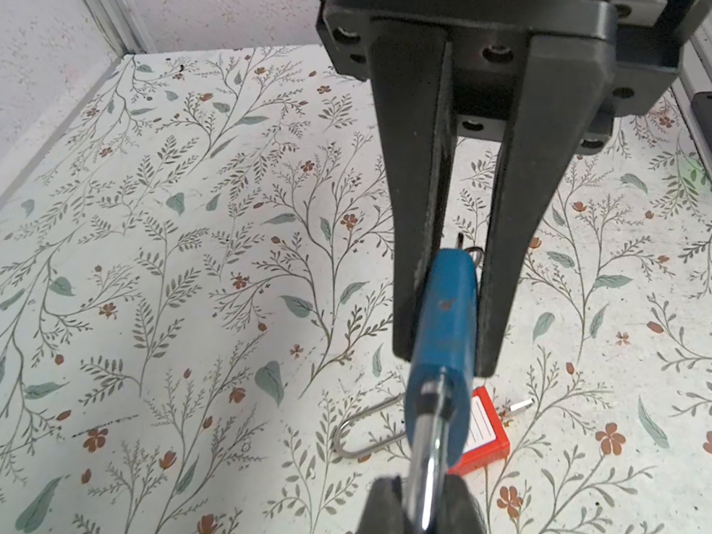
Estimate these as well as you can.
Which sits further from the lens, the surface at <281, 229> or the surface at <265, 386>?
surface at <281, 229>
Which sits further from the lens, the surface at <130, 471> or the surface at <604, 70>?
surface at <130, 471>
Which sits further from the lens, the surface at <320, 488> or the surface at <197, 381>?
surface at <197, 381>
I'd like the distance from the camera to the surface at <9, 42>. Use inches.
24.3
Between the surface at <197, 381> and the surface at <281, 229>, what's the distance in inches?
5.6
What's the 3D distance the surface at <604, 70> to the surface at <9, 42> in inches?
28.4
Between the surface at <320, 488> and the surface at <130, 471>, what's the distance in inches?
5.2
